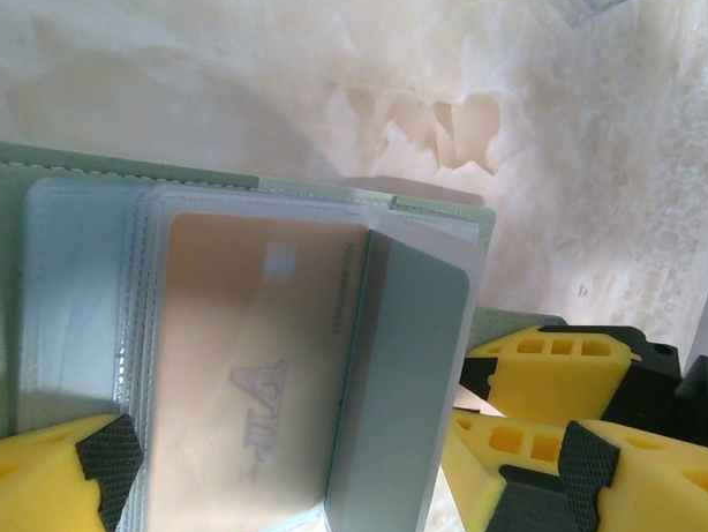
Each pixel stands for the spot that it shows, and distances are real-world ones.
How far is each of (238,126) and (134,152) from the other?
0.02 m

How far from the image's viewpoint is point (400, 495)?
0.11 metres

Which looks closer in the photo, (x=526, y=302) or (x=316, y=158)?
(x=316, y=158)

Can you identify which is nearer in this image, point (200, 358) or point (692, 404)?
point (200, 358)

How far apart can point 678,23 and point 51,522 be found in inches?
14.31

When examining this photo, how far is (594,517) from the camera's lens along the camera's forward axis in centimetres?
8.2

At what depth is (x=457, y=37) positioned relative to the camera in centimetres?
14.4

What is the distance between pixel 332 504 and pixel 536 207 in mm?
152

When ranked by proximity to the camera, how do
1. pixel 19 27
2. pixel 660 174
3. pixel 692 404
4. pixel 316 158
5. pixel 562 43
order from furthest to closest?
1. pixel 660 174
2. pixel 562 43
3. pixel 692 404
4. pixel 316 158
5. pixel 19 27

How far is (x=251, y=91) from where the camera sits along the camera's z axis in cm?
10.2

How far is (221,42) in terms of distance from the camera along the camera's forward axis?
0.311 ft

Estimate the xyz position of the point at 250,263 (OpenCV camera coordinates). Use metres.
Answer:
(-0.023, 0.000, 0.099)

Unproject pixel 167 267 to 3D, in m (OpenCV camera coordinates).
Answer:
(-0.037, 0.000, 0.089)

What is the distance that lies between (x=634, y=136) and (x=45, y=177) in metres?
0.30

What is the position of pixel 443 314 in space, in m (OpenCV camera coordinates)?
(0.019, 0.010, 0.097)

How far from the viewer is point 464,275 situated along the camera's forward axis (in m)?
0.09

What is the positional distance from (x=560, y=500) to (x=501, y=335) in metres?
0.09

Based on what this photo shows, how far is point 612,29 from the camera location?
0.712 ft

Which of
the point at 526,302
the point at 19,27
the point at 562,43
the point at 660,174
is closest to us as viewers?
the point at 19,27

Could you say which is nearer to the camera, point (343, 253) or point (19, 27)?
point (19, 27)

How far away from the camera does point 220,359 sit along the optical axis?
0.10 meters

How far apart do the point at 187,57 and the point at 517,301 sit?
0.18 meters

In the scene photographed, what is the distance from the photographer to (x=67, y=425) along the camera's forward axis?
8.1 cm
